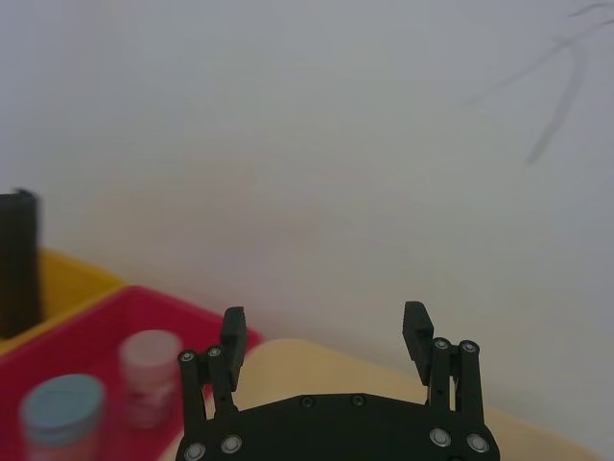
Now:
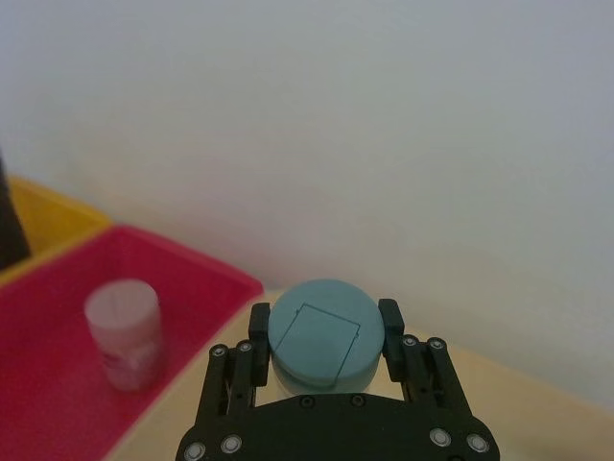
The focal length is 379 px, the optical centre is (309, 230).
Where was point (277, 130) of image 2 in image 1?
[200, 183]
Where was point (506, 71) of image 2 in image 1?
[363, 145]
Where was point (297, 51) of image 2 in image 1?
[217, 124]
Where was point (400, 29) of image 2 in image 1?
[292, 114]
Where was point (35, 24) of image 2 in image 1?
out of view
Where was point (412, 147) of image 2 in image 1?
[305, 196]
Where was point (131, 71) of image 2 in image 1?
[67, 131]
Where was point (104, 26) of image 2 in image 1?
[43, 92]
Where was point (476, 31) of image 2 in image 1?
[342, 119]
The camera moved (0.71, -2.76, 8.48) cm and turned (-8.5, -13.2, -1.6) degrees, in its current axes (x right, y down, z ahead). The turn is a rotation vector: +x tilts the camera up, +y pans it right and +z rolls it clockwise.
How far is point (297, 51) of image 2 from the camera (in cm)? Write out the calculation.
In image 1: (217, 124)
Lens distortion: small
Corrected for the turn = (217, 124) rotated by (8.5, 13.2, 1.6) degrees = (308, 63)
Parallax in y = 63 - 51 = 12 px
Pixels from centre = 63 - 230 = -167 px
Depth = (focal length * move down - pixels from centre * move ahead) / parallax = (379 * (-2.76) - (-167) * 8.48) / 12 = (-1046.04 - (-1416.16)) / 12 = 370.12 / 12 = 30.8 cm
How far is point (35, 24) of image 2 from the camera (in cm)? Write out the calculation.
In image 1: out of view, so can't triangulate
Depth ~ 40.5 cm
